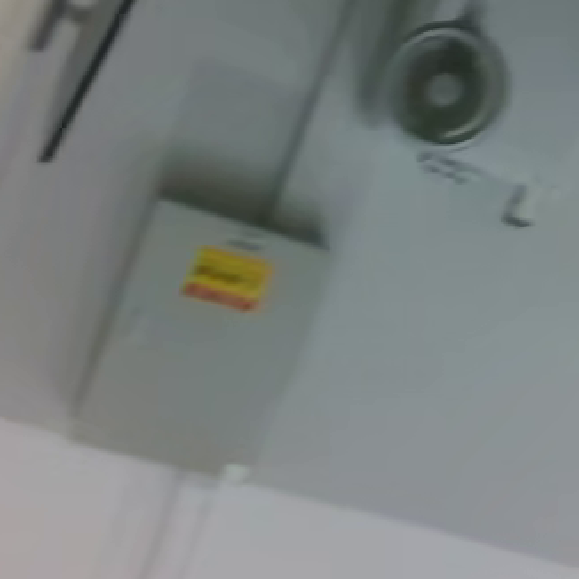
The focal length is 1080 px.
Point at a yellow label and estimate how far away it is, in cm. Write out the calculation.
Pixel: (230, 279)
Endpoints: (191, 268), (265, 288)
Apparent size = sqrt((265 - 191)**2 + (288 - 268)**2) = 77 px
True size ~ 17.1 cm
Distance from the camera = focal length * true size / apparent size = 1080 * 17.1 / 77 = 239.8 cm
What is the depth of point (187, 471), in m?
2.518
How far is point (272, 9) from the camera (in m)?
2.438
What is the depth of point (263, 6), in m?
2.433
